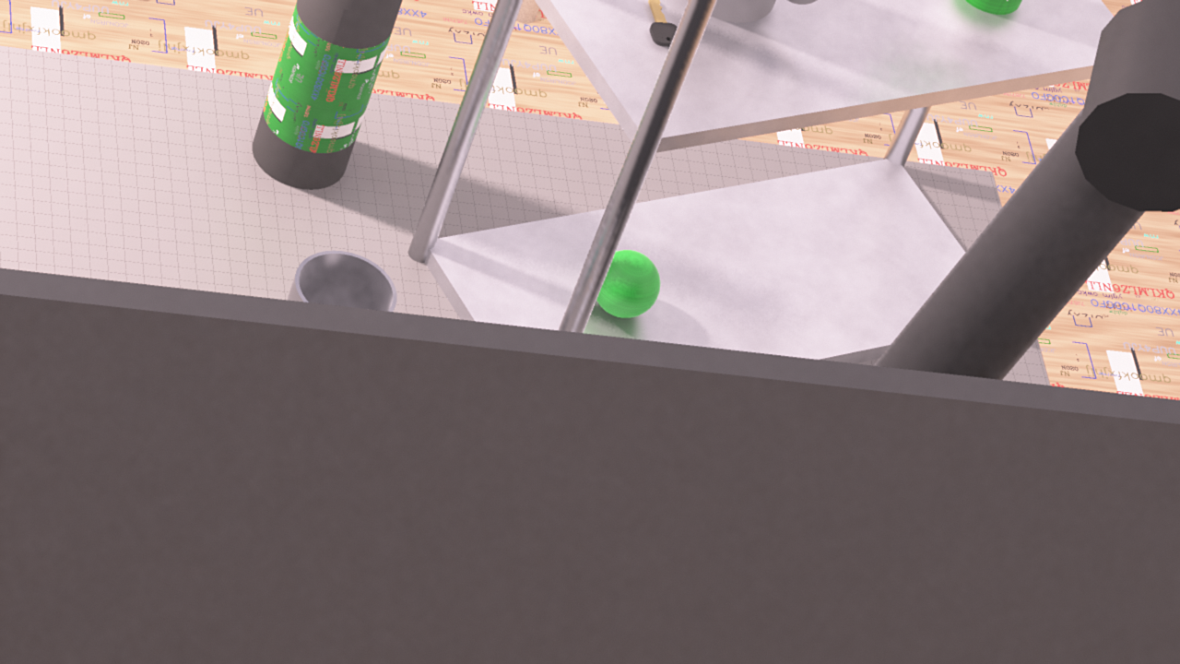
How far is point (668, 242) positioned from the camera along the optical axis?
133.07 inches

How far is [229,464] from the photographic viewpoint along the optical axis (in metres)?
2.422

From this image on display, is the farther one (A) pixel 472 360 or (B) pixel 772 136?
(B) pixel 772 136

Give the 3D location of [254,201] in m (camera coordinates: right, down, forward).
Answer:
(-0.259, -0.101, 3.300)

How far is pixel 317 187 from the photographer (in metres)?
3.328

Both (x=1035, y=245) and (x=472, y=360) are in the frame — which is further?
(x=1035, y=245)

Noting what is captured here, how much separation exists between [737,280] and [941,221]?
0.708 ft

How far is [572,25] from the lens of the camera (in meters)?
3.071

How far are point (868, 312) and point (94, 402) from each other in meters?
1.133

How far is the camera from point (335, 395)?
7.845 feet

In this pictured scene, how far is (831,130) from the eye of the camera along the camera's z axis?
470.1 centimetres

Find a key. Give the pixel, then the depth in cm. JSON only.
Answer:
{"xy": [661, 26], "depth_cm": 309.3}

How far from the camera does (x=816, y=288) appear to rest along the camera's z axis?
3391 millimetres

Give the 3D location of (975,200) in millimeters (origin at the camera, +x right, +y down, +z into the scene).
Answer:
(320, -109, 3547)

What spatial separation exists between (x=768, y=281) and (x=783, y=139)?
1299 mm

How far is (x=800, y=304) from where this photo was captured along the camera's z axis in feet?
11.063

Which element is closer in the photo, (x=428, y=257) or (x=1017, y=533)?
(x=1017, y=533)

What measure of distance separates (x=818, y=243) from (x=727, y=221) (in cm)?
7.6
